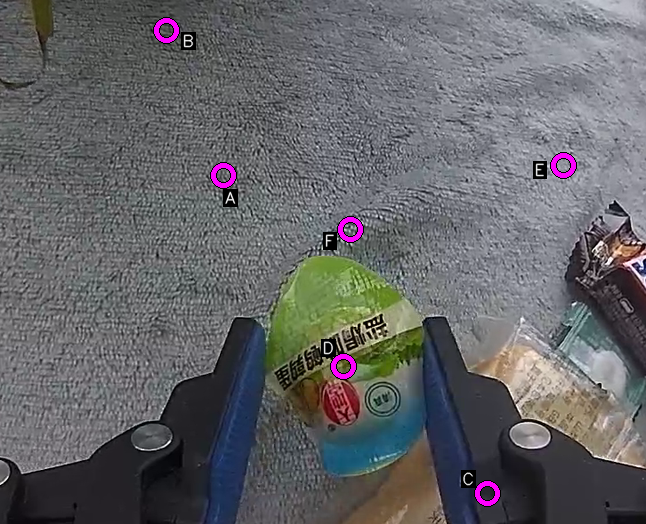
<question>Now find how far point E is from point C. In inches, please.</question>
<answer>6.3</answer>
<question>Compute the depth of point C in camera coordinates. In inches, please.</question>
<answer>2.8</answer>
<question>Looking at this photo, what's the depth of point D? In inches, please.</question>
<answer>4.3</answer>
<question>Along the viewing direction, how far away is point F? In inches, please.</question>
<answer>6.2</answer>
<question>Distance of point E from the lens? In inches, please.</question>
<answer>7.7</answer>
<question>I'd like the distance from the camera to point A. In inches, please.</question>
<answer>6.0</answer>
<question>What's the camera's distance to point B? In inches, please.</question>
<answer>6.5</answer>
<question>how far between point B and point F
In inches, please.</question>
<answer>3.5</answer>
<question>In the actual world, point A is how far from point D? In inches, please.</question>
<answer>2.8</answer>
